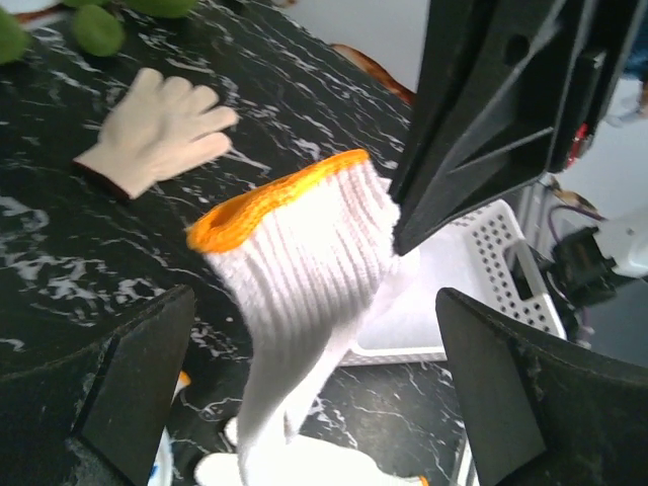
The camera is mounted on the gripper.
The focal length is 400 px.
Find the distance between the surface at (436, 270) and the hanging glove at (304, 273).
Answer:
approx. 44.3 cm
Find the distance between the cream glove at (157, 132) and the surface at (106, 435).
Answer:
approx. 44.8 cm
Find the distance between the surface at (503, 274) and the surface at (200, 124).
Answer:
approx. 45.3 cm
Find the distance between the surface at (522, 331) and the surface at (213, 85).
Answer:
approx. 56.2 cm
Is it the case that the hanging glove at (304, 273) is closer to the camera than the cream glove at (157, 132)?
Answer:
yes
I wonder if the surface at (200, 124) is further away from the camera than the surface at (106, 435).
Answer:
yes
Camera distance of the surface at (436, 270)?
Answer:
approx. 55.0 cm
